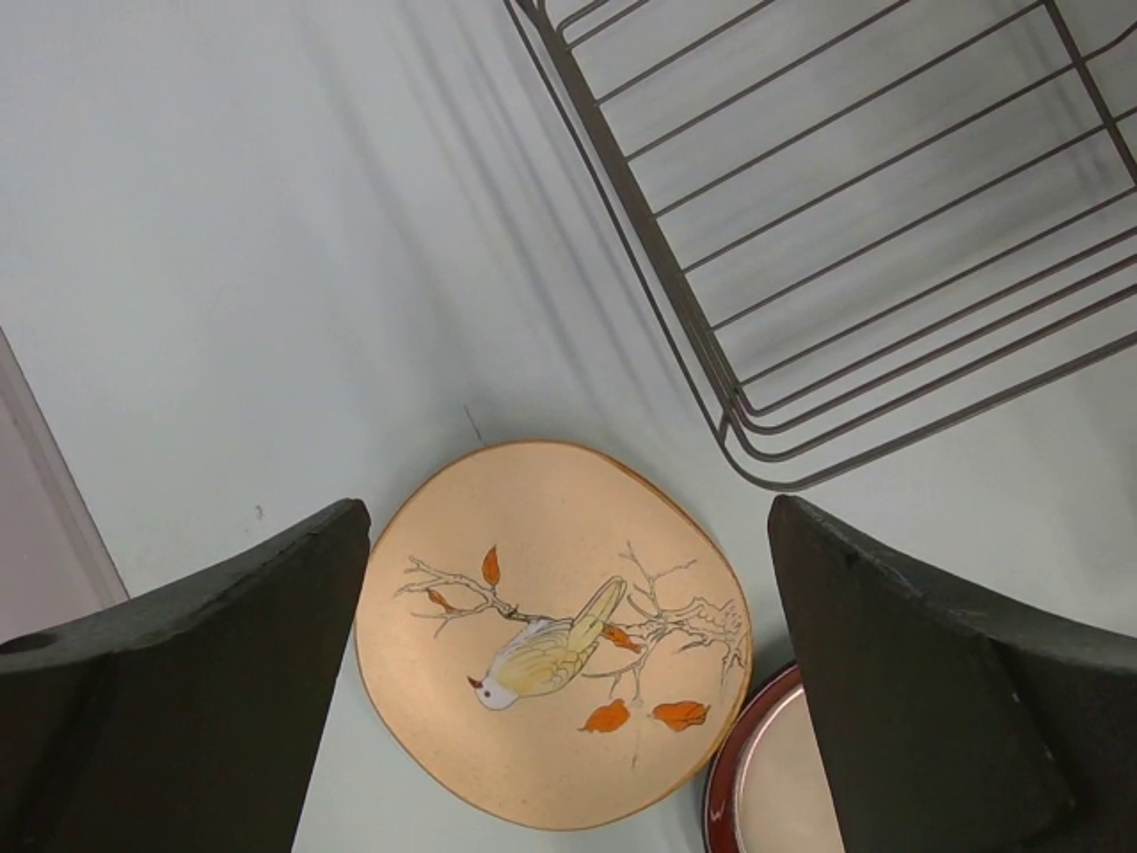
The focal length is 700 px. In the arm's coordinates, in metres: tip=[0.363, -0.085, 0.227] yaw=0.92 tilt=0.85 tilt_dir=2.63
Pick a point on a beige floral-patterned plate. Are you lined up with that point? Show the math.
Beige floral-patterned plate: pixel (555, 622)
Where the gripper would land if it went straight down: (640, 448)
Gap right in the image ≈ -0.045 m
Gap up in the image ≈ -0.093 m
Image right, in the arm's axes = (cos(yaw), sin(yaw)) = (cos(0.92), sin(0.92)) = (0.606, 0.796)
Image up, in the arm's axes = (-sin(yaw), cos(yaw)) = (-0.796, 0.606)
Move = gap right * image right + gap up * image up = -0.045 * (0.606, 0.796) + (-0.093) * (-0.796, 0.606) = (0.047, -0.092) m
Goal = tip + move = (0.363, -0.085) + (0.047, -0.092) = (0.410, -0.177) m
Length of the move = sqrt(0.047^2 + (-0.092)^2) = 0.103 m
Lined up (within 0.02 m)? 0.103 >= 0.02, so no
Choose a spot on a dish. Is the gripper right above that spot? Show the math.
Dish: pixel (768, 804)
Where the gripper would land if it went straight down: (640, 448)
Gap right in the image ≈ 0.066 m
Gap up in the image ≈ -0.186 m
Image right, in the arm's axes = (cos(yaw), sin(yaw)) = (cos(0.92), sin(0.92)) = (0.606, 0.796)
Image up, in the arm's axes = (-sin(yaw), cos(yaw)) = (-0.796, 0.606)
Move = gap right * image right + gap up * image up = 0.066 * (0.606, 0.796) + (-0.186) * (-0.796, 0.606) = (0.188, -0.060) m
Goal = tip + move = (0.363, -0.085) + (0.188, -0.060) = (0.551, -0.145) m
Length of the move = sqrt(0.188^2 + (-0.060)^2) = 0.197 m
Lined up (within 0.02 m)? 0.197 >= 0.02, so no
